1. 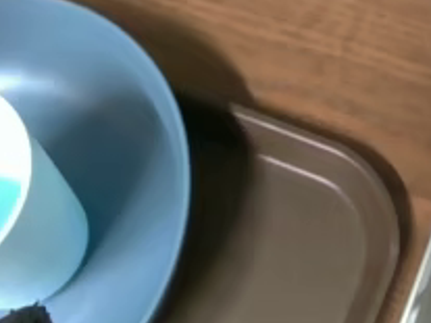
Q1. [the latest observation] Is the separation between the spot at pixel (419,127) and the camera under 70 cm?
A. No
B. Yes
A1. B

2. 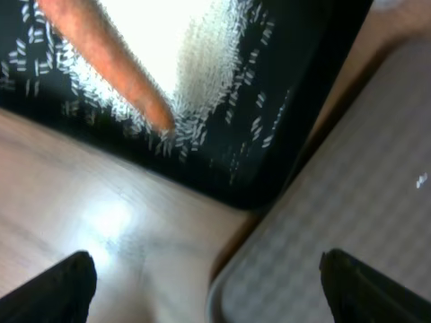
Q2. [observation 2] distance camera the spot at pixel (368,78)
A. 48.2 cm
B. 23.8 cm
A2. B

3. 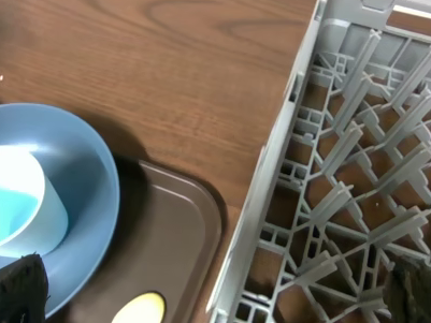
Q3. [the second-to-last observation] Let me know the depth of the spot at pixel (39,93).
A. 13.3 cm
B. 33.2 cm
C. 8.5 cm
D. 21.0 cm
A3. D

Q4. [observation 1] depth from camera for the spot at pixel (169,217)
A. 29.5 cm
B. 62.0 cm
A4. A

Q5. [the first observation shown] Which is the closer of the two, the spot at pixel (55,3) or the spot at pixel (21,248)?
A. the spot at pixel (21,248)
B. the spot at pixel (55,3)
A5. A

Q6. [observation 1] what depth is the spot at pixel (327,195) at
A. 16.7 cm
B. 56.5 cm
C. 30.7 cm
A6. C

